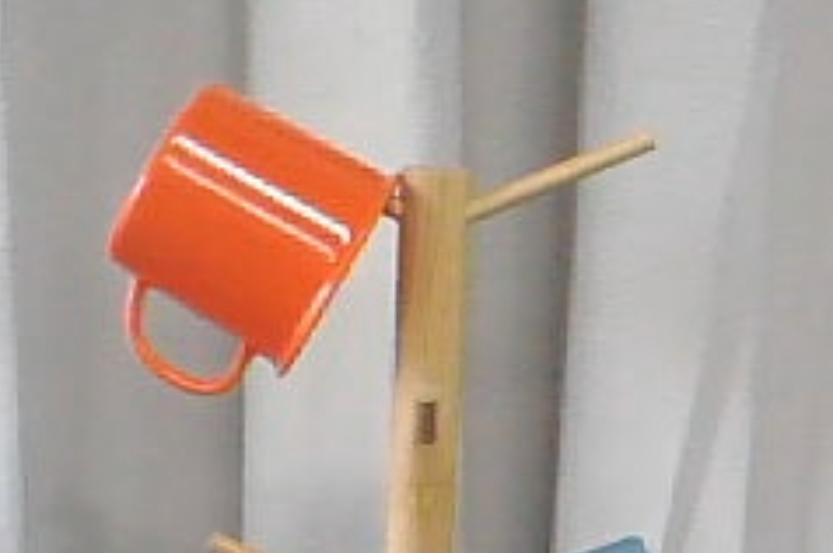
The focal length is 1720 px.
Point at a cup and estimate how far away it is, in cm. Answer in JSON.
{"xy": [246, 225], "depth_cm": 49.7}
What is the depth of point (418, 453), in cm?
53.6
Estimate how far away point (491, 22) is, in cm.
66.9
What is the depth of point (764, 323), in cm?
66.6
